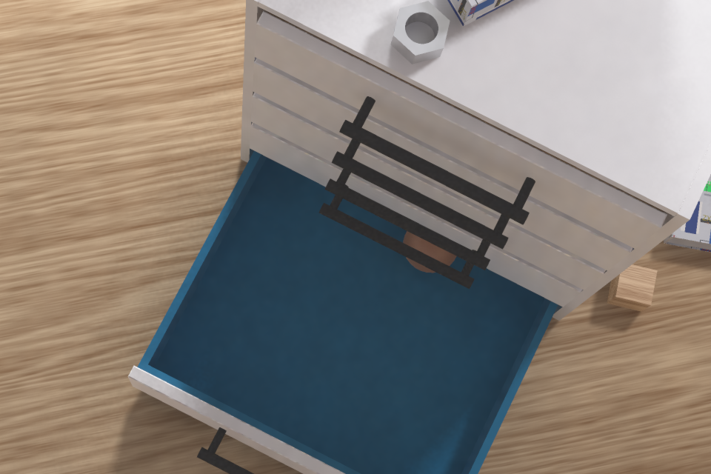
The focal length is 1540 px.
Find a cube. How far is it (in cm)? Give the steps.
Position in the image: (633, 288)
Opposite edges: (627, 307), (637, 266)
Size in the image = √((637 - 627)² + (307 - 266)²) = 42 px
True size ≈ 4.4 cm
Distance from the camera = focal length · true size / size in the image = 1540 · 4.4 / 42 = 161.3 cm
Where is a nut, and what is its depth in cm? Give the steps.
Position in the image: (427, 18)
Opposite edges: (395, 26), (445, 38)
Size in the image = √((445 - 395)² + (38 - 26)²) = 51 px
True size ≈ 3.8 cm
Distance from the camera = focal length · true size / size in the image = 1540 · 3.8 / 51 = 114.7 cm
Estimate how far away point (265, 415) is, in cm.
154.1
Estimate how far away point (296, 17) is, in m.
1.160
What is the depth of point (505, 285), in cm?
159.0
